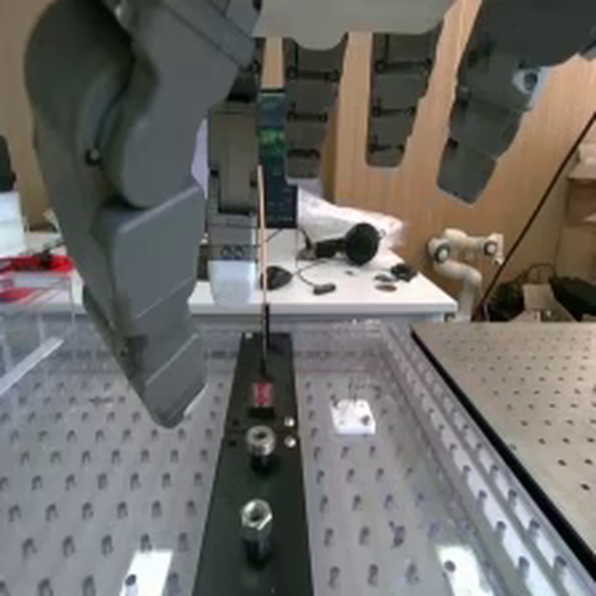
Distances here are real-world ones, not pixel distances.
Euclidean distance the point at (541, 211) to the point at (57, 371): 3.4m
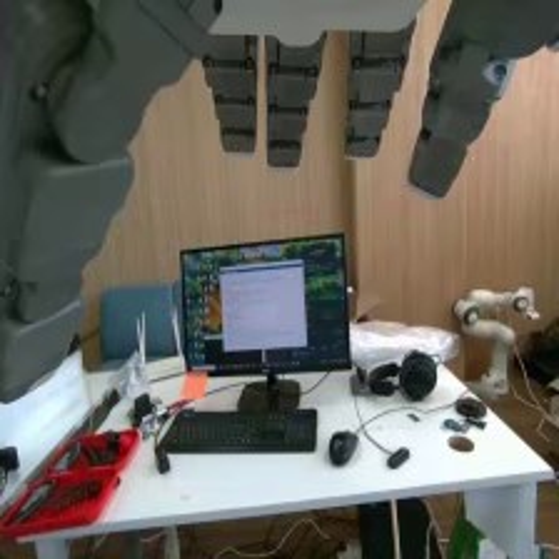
Euclidean distance the point at (490, 358) to the point at (123, 360): 2.9m
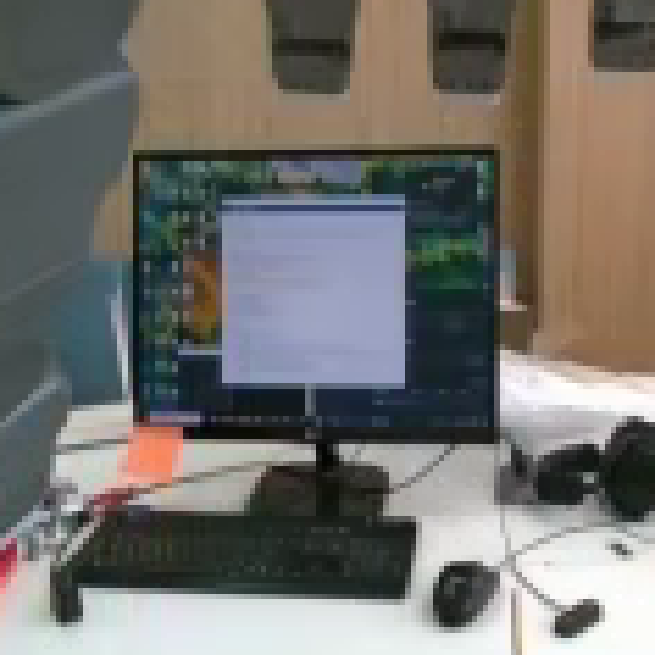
Euclidean distance the point at (185, 496) to the point at (308, 641): 0.4m
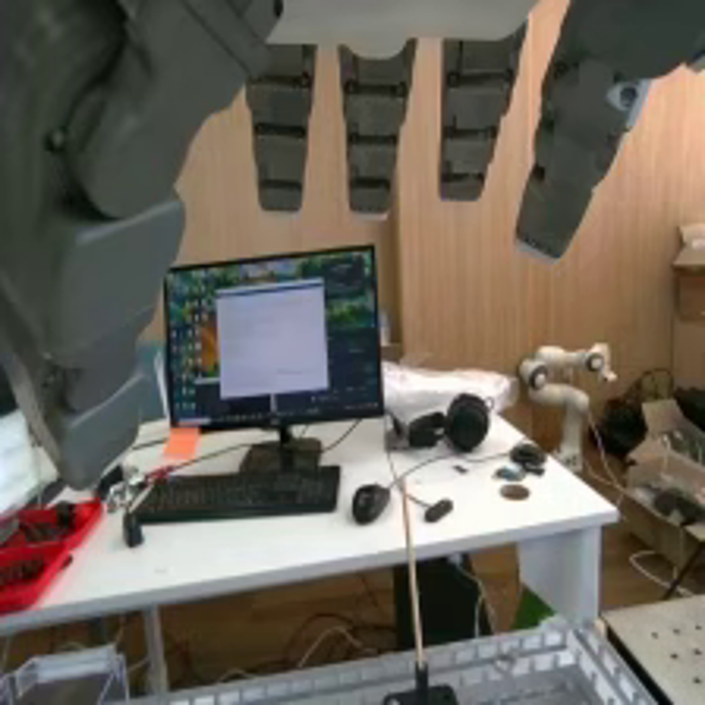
Euclidean distance the point at (4, 435) to the point at (319, 335): 0.9m
